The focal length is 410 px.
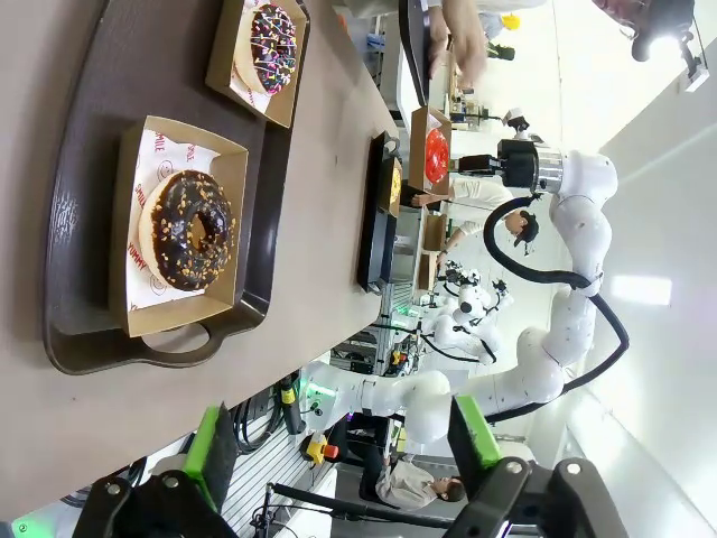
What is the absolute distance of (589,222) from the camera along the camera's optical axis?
64.8 centimetres

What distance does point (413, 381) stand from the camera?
3.662 feet

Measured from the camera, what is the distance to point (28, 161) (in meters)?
0.175

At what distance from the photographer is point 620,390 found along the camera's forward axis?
2.658 metres

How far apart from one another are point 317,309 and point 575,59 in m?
4.694

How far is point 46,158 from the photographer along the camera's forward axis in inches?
7.38

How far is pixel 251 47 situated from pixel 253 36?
0.038ft

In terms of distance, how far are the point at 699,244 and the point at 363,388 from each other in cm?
231.0

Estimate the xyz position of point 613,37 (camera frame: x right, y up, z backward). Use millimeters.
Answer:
(2786, 2549, -3133)

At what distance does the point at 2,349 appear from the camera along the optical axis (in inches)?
6.72

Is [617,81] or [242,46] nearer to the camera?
[242,46]

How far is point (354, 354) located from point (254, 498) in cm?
206.6

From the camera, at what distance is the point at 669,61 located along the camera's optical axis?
6.911 ft

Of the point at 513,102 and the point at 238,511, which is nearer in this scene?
the point at 238,511

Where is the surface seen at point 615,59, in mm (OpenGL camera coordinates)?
(2683, 2206, -3083)

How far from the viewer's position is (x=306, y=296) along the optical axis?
0.653 meters

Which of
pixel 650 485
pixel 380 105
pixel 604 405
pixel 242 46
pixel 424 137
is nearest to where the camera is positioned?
pixel 242 46

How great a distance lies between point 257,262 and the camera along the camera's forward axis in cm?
44.9

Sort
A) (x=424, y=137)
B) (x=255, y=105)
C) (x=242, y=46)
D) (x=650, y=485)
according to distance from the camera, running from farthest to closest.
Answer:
(x=650, y=485) → (x=424, y=137) → (x=255, y=105) → (x=242, y=46)

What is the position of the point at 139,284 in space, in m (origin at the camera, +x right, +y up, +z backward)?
(-0.162, -0.005, -0.282)

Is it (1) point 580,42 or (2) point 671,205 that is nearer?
(2) point 671,205

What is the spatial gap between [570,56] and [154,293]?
16.479ft

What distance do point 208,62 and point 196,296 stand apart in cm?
21.3
